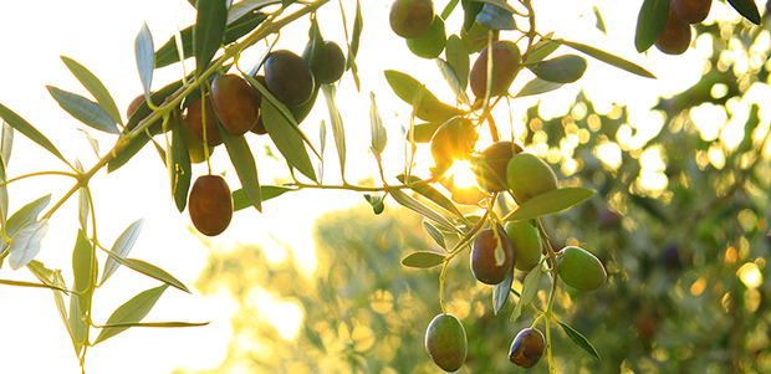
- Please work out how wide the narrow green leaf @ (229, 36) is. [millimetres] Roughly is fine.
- 13 millimeters.
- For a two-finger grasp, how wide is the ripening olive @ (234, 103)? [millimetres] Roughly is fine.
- 15 millimeters.
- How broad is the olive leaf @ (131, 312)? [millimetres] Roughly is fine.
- 9 millimeters.
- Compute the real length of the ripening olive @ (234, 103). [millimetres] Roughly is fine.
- 21 millimeters.
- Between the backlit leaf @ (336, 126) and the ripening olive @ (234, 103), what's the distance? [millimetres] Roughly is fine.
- 47 millimeters.
